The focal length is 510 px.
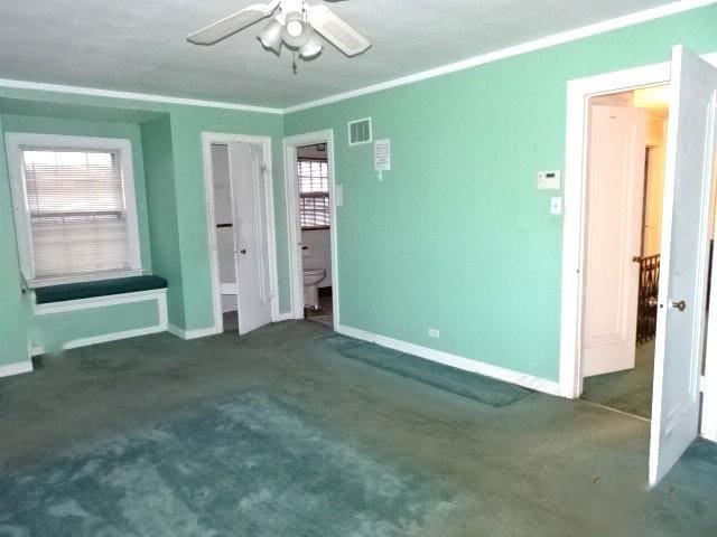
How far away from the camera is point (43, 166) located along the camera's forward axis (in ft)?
15.7

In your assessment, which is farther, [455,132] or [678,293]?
[455,132]

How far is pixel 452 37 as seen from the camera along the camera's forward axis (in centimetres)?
309

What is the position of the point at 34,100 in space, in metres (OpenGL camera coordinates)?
(-2.57, 1.34, -4.02)

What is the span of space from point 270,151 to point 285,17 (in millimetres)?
3436

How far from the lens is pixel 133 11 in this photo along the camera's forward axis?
8.41ft

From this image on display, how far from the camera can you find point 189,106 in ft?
15.8

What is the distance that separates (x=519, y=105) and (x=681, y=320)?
1.71 metres

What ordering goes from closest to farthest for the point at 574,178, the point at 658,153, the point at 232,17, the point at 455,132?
the point at 232,17 → the point at 574,178 → the point at 455,132 → the point at 658,153

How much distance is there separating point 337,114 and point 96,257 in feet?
9.34

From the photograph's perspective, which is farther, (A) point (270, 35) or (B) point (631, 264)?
(B) point (631, 264)

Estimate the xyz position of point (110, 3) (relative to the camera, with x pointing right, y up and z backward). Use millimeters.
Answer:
(-1201, 1283, -2457)

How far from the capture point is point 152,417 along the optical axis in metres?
3.25

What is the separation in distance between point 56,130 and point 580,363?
496 cm

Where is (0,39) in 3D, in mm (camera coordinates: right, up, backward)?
(-2080, 1331, -2949)

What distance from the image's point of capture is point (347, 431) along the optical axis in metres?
2.97

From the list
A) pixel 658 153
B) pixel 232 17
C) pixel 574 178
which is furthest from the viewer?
pixel 658 153

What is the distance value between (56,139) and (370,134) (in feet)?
9.78

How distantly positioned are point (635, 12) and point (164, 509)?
3.46 m

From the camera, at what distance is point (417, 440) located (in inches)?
112

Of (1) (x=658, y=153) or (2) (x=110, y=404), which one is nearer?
(2) (x=110, y=404)

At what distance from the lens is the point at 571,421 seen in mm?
3029

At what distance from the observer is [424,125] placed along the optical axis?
4.00 m
